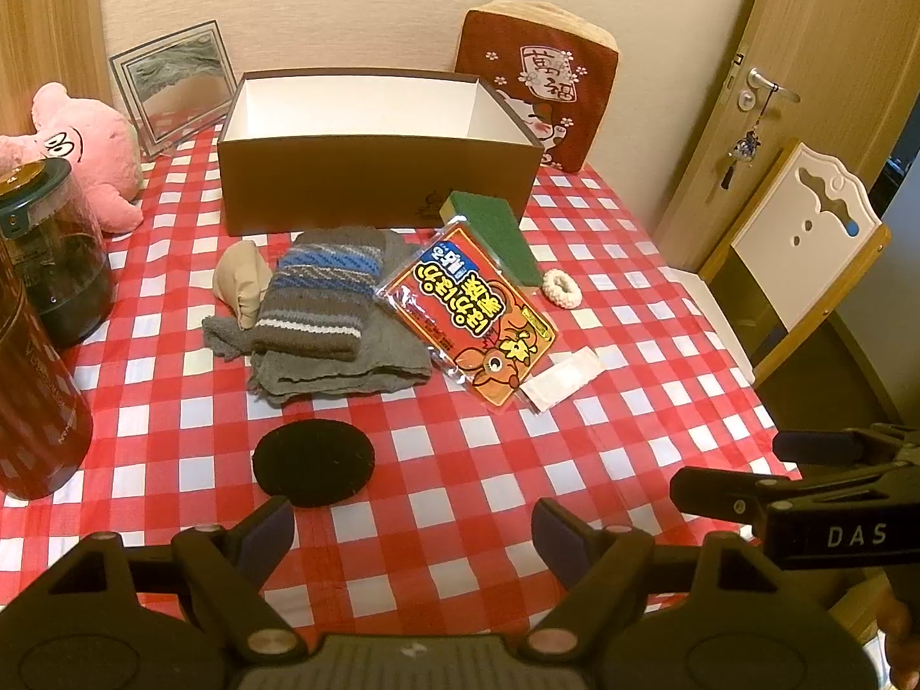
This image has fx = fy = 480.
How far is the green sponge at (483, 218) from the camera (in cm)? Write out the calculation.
Actual size ≈ 11.1 cm
Opposite edges: (452, 191), (536, 265)
Size in pixels = √((536 − 452)² + (265 − 191)²) = 112 px
Depth = focal length × actual size ÷ size in pixels = 480 × 11.1 ÷ 112 = 47.6 cm
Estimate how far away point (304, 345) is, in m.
0.355
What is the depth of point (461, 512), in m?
0.332
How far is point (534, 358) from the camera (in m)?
0.418
